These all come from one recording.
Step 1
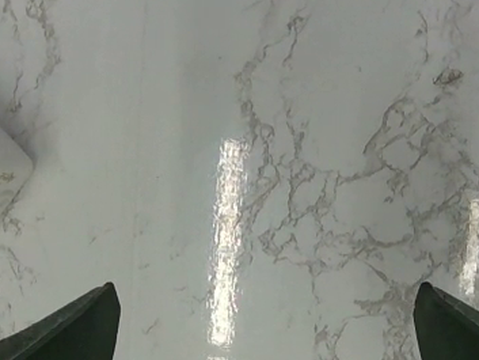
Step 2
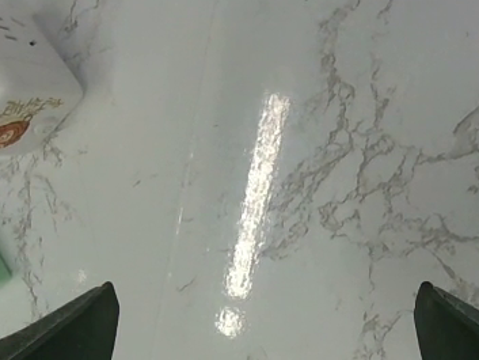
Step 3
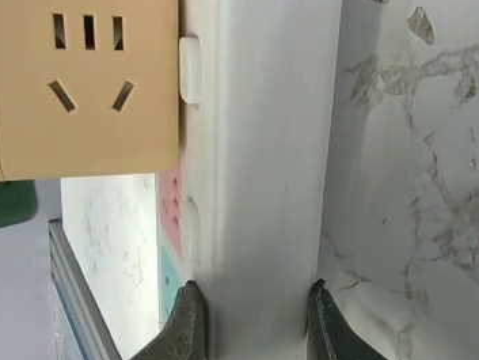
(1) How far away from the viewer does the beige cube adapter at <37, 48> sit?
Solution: 12.1 centimetres
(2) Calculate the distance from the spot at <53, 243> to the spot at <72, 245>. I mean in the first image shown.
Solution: 1.3 centimetres
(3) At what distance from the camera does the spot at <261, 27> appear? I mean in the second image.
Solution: 25.9 centimetres
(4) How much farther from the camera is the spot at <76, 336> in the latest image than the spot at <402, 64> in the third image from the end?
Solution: 28.5 centimetres
